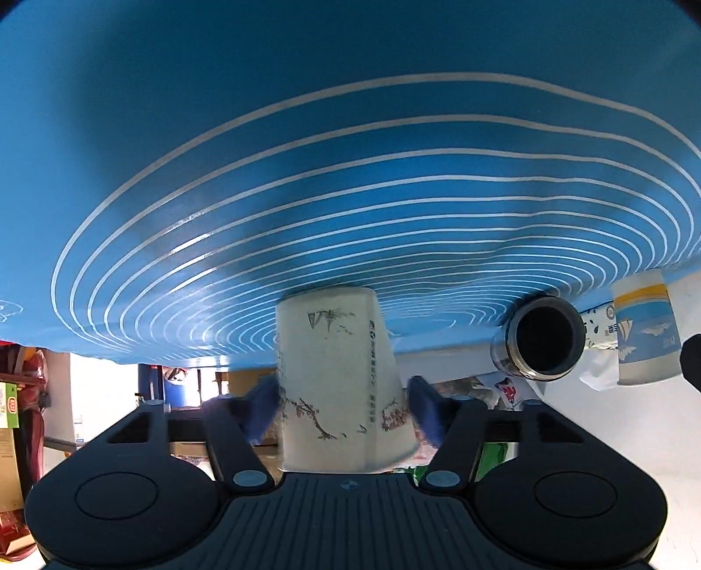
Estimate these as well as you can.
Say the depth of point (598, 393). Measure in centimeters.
roughly 43.1 cm

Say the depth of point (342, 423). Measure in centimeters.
roughly 11.0 cm

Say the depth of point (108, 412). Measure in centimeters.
roughly 153.9 cm

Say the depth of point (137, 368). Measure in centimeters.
roughly 203.6 cm

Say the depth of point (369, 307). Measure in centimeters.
roughly 12.2 cm

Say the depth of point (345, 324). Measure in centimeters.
roughly 11.7 cm

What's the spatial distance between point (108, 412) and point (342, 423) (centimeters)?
roughly 215.1 cm

